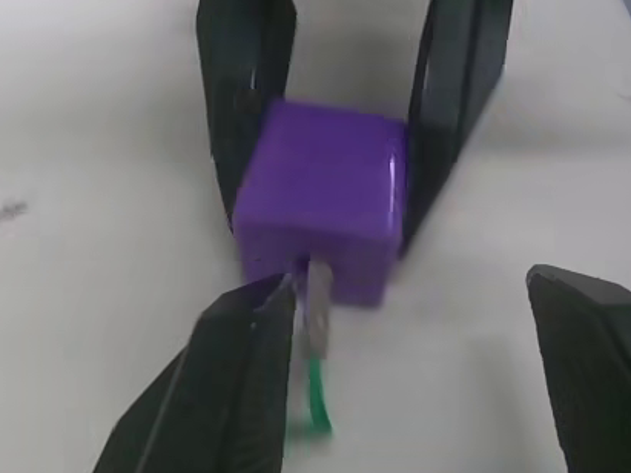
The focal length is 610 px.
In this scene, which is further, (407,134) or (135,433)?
(407,134)

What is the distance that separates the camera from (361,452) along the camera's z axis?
0.111 metres

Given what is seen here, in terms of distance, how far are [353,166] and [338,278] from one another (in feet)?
0.073

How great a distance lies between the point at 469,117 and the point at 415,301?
0.132ft

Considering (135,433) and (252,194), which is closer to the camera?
(135,433)

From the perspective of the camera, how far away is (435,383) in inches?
4.62

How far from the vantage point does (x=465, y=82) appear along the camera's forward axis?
0.370ft

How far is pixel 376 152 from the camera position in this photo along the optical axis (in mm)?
119

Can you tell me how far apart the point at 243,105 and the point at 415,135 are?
1.40 inches

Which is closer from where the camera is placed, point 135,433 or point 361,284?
point 135,433

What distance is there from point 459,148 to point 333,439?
0.061 m

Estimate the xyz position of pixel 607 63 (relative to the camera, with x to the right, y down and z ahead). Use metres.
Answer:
(0.089, -0.053, 0.177)

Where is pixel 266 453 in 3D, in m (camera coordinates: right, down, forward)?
(-0.006, 0.026, 0.074)

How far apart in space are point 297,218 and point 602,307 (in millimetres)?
56

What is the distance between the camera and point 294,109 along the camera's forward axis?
126 millimetres

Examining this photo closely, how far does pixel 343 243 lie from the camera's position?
0.112m

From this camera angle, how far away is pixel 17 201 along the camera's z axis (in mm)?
149

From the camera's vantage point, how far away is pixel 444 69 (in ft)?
0.374

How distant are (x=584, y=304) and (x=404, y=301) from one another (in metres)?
0.056

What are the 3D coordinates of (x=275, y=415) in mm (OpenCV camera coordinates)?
(-5, 23, 80)

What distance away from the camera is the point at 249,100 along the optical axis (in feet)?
0.410
